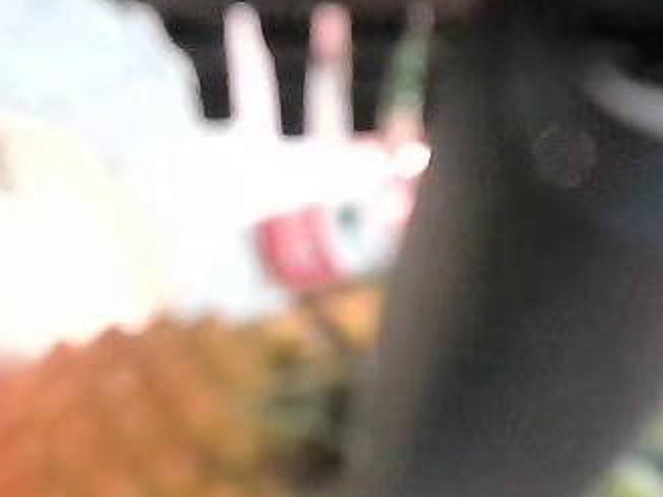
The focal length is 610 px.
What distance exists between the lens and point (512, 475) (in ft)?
0.28

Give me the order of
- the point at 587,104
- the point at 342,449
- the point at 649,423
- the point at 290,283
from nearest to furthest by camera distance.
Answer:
1. the point at 587,104
2. the point at 649,423
3. the point at 342,449
4. the point at 290,283

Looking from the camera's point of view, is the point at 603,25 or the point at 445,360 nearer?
the point at 603,25

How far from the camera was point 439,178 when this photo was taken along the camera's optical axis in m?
0.07

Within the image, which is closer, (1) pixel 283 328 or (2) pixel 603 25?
(2) pixel 603 25

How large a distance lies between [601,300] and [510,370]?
1.5 cm

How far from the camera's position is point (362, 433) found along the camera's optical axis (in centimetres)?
10.3

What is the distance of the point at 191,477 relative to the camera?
139 mm

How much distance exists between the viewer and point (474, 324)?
71 millimetres

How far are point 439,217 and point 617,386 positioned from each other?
0.089ft

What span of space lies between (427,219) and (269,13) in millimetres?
32

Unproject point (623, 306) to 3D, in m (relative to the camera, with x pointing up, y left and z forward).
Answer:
(-0.006, -0.029, 0.062)

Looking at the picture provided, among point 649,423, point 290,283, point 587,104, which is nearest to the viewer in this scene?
point 587,104

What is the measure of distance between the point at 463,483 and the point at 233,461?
0.06 metres

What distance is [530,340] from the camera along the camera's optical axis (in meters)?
0.07

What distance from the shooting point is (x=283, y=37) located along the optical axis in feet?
0.39

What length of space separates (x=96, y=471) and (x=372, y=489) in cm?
7.3

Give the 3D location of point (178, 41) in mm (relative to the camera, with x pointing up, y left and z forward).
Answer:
(41, 30, 120)

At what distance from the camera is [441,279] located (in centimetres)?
7.2

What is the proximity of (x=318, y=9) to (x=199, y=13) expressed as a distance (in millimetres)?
15

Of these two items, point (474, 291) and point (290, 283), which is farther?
point (290, 283)

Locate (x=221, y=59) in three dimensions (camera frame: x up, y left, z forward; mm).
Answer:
(40, 23, 128)

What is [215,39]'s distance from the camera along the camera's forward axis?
0.391ft
